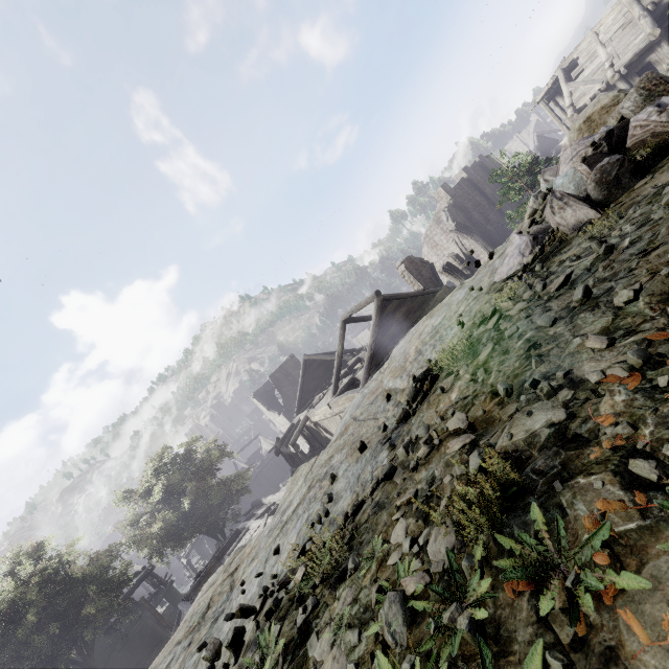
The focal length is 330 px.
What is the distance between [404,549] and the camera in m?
1.57

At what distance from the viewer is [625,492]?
3.25 ft

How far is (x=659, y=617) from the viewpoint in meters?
0.73

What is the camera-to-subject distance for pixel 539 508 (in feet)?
3.84

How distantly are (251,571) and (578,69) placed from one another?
1355 inches

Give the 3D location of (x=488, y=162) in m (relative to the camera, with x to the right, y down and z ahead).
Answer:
(17.54, -19.57, 38.06)

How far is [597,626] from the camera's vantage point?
0.80 meters

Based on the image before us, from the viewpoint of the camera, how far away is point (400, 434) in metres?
3.23

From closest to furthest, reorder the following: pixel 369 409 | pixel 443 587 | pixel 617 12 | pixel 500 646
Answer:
pixel 500 646, pixel 443 587, pixel 369 409, pixel 617 12

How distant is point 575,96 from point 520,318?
98.7 ft

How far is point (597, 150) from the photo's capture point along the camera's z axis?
349 cm

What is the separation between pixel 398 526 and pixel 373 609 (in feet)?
1.25

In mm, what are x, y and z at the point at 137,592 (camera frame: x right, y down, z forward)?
(-33098, 43282, 56188)

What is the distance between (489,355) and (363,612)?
5.88 ft

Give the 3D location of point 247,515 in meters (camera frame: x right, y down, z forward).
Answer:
(-5.92, 12.29, 22.67)

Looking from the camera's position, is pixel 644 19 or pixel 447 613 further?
pixel 644 19

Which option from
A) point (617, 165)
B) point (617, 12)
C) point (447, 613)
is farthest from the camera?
point (617, 12)

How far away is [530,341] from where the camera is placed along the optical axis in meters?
2.17

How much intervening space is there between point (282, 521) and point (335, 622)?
7.72 ft

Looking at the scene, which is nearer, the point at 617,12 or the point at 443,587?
the point at 443,587

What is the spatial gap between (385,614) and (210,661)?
5.42ft

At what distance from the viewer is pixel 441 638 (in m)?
1.08
